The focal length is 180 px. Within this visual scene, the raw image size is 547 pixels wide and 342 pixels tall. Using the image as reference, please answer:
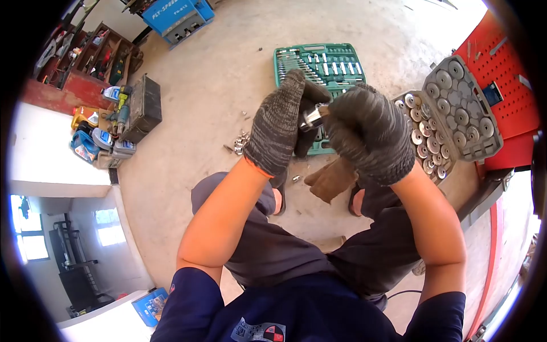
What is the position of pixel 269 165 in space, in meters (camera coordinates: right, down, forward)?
(-0.011, -0.012, 0.205)

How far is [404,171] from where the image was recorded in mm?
160

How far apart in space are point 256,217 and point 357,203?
0.44m

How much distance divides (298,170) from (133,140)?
1217 mm

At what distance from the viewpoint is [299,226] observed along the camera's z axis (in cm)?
77.8

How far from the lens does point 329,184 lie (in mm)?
401

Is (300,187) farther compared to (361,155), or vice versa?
(300,187)

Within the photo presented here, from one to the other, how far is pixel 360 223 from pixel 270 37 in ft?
3.92

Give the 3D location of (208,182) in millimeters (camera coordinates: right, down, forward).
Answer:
(-150, 15, 352)

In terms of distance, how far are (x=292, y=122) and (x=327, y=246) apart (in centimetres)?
69.9

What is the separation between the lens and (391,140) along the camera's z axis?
136 millimetres

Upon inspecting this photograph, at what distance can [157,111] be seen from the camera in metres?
0.94

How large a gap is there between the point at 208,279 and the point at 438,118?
1.15 m

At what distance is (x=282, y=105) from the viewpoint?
176 millimetres

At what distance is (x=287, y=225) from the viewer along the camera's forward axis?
2.585ft

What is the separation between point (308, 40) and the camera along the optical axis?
82.9 centimetres

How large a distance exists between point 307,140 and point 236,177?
0.11 m

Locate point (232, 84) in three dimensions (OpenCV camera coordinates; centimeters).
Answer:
(-26.4, -51.9, 88.8)

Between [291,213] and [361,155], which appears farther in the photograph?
[291,213]

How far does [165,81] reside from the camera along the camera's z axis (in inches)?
39.02
